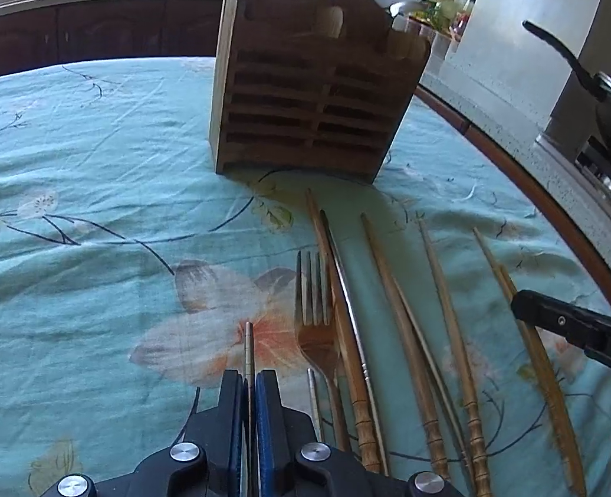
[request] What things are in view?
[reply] A fork, several chopsticks, a slatted wooden holder, a floral tablecloth, a pan handle and black gripper fingers are in view.
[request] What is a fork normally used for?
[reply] It is used for picking up and eating food.
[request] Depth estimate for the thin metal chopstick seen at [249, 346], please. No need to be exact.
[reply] 175 millimeters
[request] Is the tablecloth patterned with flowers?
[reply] Yes, it has flowers.
